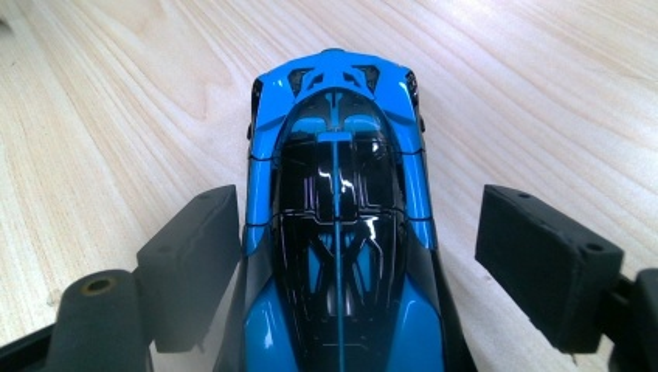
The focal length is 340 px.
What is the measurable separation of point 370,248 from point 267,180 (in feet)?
0.108

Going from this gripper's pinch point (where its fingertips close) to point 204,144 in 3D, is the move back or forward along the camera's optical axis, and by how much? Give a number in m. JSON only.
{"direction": "forward", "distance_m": 0.043}

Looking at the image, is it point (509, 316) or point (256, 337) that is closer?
point (256, 337)

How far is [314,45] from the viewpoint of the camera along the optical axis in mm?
179

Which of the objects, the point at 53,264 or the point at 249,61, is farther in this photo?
the point at 249,61

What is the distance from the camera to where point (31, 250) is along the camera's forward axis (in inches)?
5.45

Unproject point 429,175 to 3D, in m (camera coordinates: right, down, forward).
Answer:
(0.042, -0.004, 0.141)

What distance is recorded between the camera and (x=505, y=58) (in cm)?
16.6

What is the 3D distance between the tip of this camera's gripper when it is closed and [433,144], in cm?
5.6

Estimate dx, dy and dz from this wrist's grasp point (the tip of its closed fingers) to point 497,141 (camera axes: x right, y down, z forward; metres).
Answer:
(0.065, -0.026, 0.034)

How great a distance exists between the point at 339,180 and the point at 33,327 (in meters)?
0.131

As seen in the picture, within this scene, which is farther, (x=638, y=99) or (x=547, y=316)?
(x=638, y=99)

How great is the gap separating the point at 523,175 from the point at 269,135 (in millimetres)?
106

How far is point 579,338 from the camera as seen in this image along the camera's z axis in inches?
2.54

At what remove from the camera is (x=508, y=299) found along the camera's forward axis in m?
0.118

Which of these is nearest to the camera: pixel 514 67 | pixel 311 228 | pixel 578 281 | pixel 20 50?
pixel 578 281

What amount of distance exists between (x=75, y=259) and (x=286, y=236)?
4.23 inches

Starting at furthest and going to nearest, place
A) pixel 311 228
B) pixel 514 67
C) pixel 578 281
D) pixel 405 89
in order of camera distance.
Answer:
1. pixel 514 67
2. pixel 405 89
3. pixel 311 228
4. pixel 578 281

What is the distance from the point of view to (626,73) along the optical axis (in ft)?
0.516

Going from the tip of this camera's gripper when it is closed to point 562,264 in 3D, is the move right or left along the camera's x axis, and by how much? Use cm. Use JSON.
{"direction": "right", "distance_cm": 3.7}

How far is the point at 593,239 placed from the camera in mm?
64

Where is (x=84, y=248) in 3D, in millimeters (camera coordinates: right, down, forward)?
(-100, 26, 137)

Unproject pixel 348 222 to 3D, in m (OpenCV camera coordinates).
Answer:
(0.005, 0.009, 0.082)

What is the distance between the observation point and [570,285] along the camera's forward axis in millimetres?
63

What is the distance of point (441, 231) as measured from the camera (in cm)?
13.0

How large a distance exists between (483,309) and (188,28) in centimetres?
20.3

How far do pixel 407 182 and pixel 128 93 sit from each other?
0.157 metres
